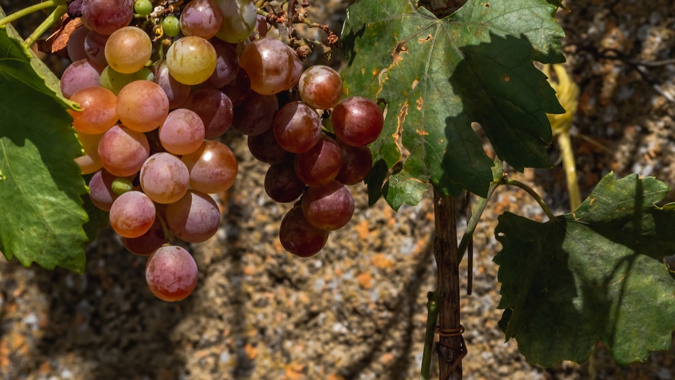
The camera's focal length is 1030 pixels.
The real-world width of the grape stem at x=46, y=24 is close to 3 mm.
The physical width of the pink grape at x=171, y=273 comes out to 19 mm.
The true width of the ripe grape at x=269, y=65 is 21 mm.
The true width of the vine stem at x=533, y=196 is 3 mm.
A string stretched from the grape stem at x=46, y=24 to the ripe grape at x=269, y=65 would measure 88 mm.
Of the green grape at x=122, y=78 and the vine stem at x=533, y=196, the lower depth value goes to the green grape.
The longest measurement of the green grape at x=122, y=78 is around 19 mm.
